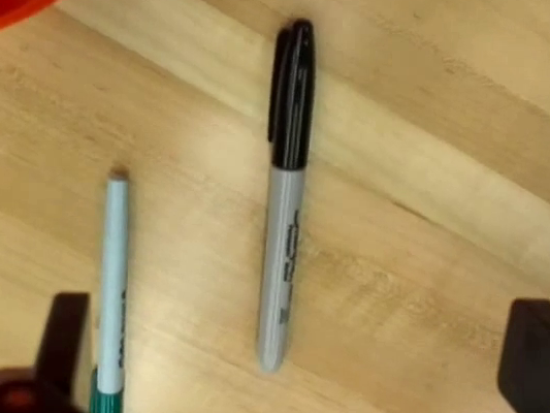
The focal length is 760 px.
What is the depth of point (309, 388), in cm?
31.6
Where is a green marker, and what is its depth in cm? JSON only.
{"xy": [111, 283], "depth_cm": 28.6}
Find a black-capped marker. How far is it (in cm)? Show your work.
Pixel: (286, 200)
Opposite edges: (273, 371), (297, 19)
Size in pixels = √((297 − 273)² + (371 − 19)²) = 353 px
Real size ≈ 13.5 cm
Depth = focal length × real size / size in pixels = 760 × 13.5 / 353 = 29.1 cm
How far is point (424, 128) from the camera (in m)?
0.271
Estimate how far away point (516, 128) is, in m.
0.270
